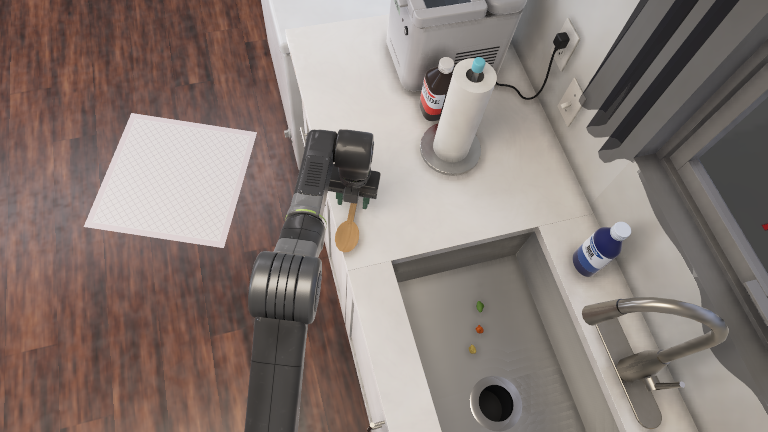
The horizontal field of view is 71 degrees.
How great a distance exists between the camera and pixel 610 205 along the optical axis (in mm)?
1287

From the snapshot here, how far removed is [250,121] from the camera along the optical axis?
8.182 feet

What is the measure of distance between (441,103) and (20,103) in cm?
210.0

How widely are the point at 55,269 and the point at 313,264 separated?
179.6cm

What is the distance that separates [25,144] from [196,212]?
834mm

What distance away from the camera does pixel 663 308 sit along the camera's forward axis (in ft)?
2.805

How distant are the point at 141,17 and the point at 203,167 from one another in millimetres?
960

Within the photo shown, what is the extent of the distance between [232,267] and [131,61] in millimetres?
1198

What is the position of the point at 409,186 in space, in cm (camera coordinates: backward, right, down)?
(-135.6, 6.4, -7.4)

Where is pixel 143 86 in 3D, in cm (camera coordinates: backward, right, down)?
(-253.4, -113.1, -60.9)

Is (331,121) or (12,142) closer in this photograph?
(331,121)

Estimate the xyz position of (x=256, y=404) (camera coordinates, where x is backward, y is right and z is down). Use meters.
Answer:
(-0.804, -0.190, 0.281)

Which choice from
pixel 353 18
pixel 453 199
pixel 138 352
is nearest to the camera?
pixel 453 199

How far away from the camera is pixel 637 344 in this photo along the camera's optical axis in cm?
122.1

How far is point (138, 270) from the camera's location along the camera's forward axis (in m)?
2.148

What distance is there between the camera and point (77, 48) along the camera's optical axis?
260.2 cm

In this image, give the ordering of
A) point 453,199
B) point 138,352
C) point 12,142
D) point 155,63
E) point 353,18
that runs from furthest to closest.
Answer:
1. point 155,63
2. point 12,142
3. point 138,352
4. point 353,18
5. point 453,199

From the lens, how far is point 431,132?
1418mm

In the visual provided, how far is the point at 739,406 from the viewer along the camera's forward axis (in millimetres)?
1022

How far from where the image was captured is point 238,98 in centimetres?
254.5

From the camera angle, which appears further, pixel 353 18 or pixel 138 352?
pixel 138 352

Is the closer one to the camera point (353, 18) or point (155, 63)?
point (353, 18)

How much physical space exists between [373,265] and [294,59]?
2.120 feet
